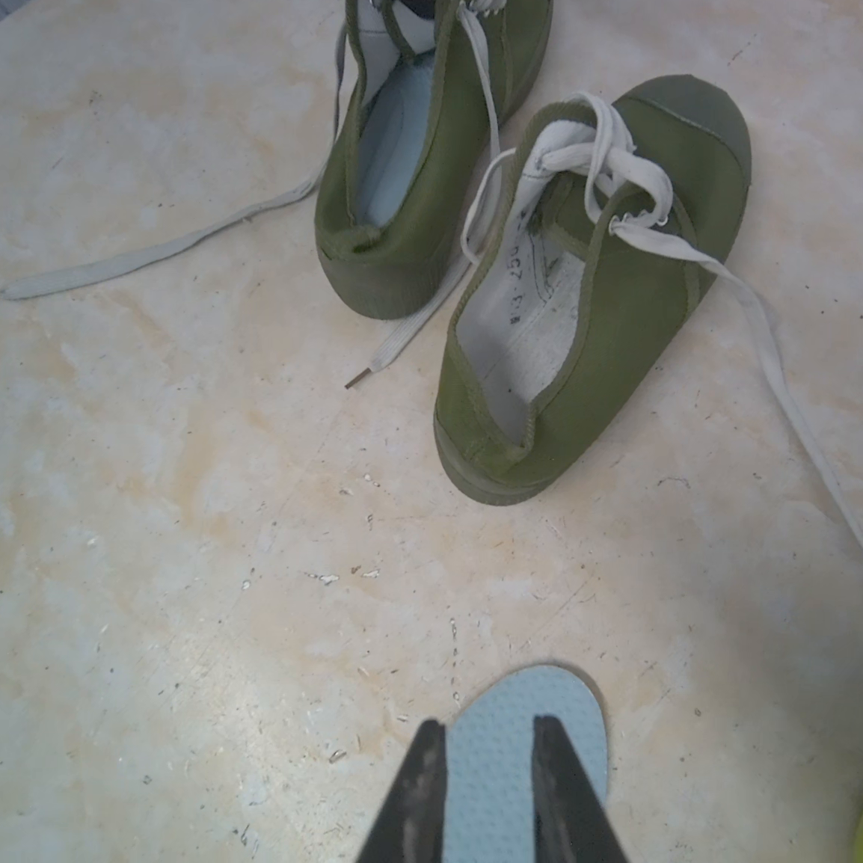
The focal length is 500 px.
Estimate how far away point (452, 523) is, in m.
0.262
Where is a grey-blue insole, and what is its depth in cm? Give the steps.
Pixel: (392, 135)
Edge pixels: (362, 131), (423, 143)
Size in the image = √((423 - 362)² + (143 - 131)²) = 62 px
Physical size ≈ 3.4 cm
Distance = focal length · physical size / size in the image = 500 · 3.4 / 62 = 27.4 cm
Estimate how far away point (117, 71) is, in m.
0.350
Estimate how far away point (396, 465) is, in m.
0.271
